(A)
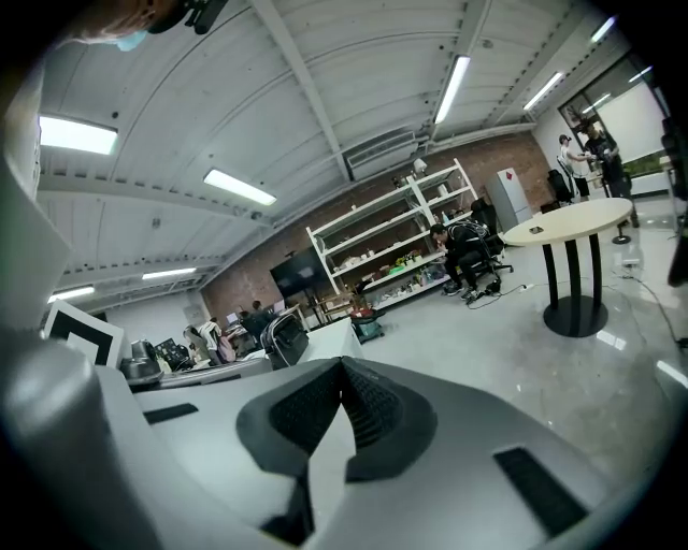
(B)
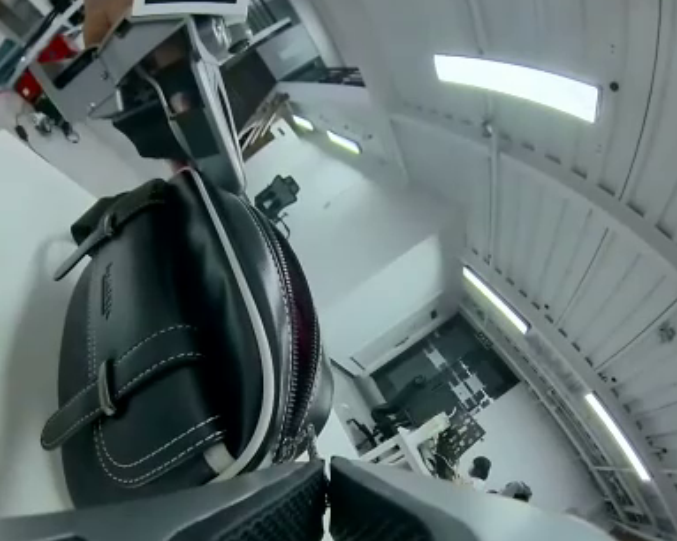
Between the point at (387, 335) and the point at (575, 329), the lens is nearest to the point at (575, 329).
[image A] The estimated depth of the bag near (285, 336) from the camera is 0.6m.
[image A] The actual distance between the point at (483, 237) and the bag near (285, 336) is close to 2.5m.
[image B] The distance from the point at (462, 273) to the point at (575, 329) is 2.2m.
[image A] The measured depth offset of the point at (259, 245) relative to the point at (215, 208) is 1.8m.
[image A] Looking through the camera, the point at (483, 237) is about 1.7m away.
